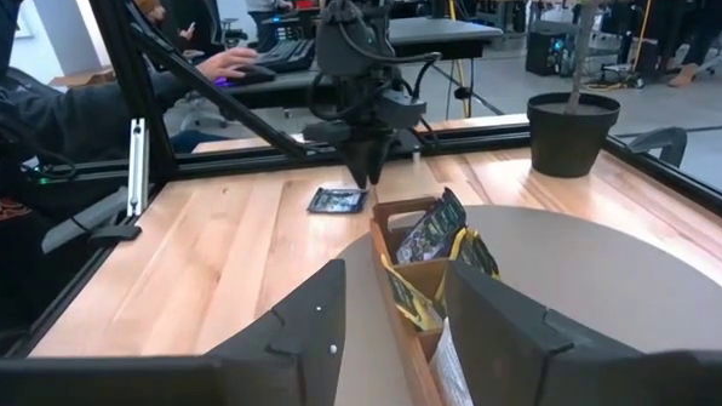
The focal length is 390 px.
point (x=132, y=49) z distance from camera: 56 cm
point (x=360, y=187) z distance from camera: 55 cm
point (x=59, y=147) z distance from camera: 81 cm
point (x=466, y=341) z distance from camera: 9 cm
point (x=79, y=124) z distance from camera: 83 cm
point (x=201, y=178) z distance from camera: 66 cm
